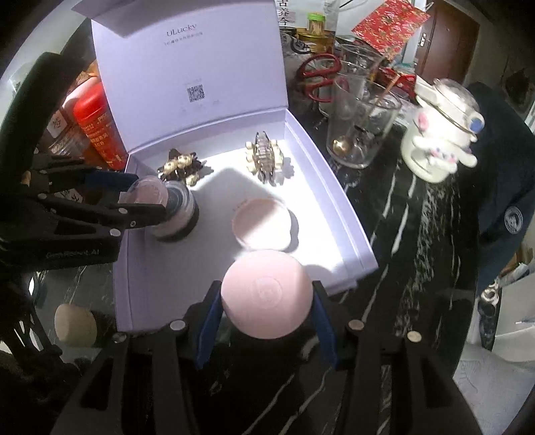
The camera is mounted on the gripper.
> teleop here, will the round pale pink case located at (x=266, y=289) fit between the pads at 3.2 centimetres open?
no
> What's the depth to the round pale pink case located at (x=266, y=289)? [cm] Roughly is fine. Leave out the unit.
10
